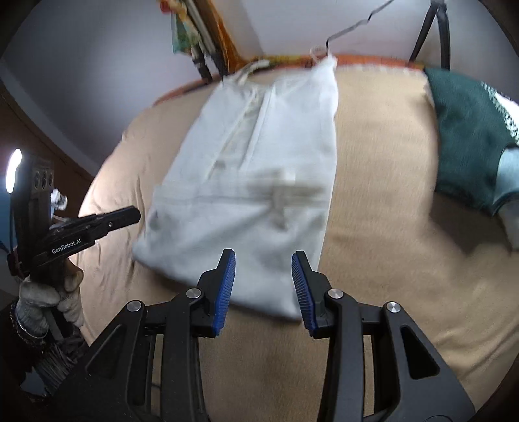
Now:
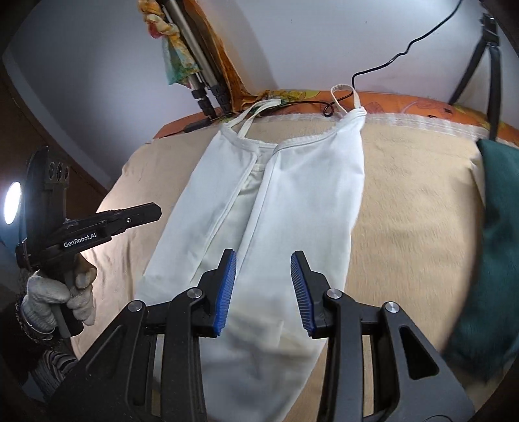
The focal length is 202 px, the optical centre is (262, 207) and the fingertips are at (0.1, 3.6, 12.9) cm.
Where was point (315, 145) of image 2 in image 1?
[300, 80]
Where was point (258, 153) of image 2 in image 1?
[256, 90]
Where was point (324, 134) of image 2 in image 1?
[306, 74]
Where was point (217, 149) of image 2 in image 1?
[221, 92]
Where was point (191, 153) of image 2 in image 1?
[192, 108]
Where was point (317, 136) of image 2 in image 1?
[301, 75]
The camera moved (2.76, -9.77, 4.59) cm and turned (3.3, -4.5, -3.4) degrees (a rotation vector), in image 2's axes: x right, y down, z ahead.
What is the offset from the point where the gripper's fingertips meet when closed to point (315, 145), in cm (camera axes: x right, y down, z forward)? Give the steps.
Same point in image 1: (300, 80)
Lens distortion: too large to triangulate
Depth by eye ≈ 20.7 cm
Right of the camera ≈ 5.8 cm
Down from the camera ≈ -6.8 cm
From the fingertips = (right, down, depth) - fingertips = (5.8, -6.8, 20.7) - (0.1, 3.6, 12.9) = (5.7, -10.4, 7.8) cm
If I closed now, would that point be between the fingertips? no
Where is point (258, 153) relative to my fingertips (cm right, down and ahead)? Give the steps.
Same point in image 1: (256, 90)
Lens distortion: too large to triangulate
Depth by eye ≈ 24.1 cm
Right of the camera ≈ -0.5 cm
Down from the camera ≈ -6.7 cm
From the fingertips = (right, down, depth) - fingertips = (-0.5, -6.7, 24.1) - (0.1, 3.6, 12.9) = (-0.6, -10.3, 11.2) cm
If I closed now, would that point be between the fingertips? no
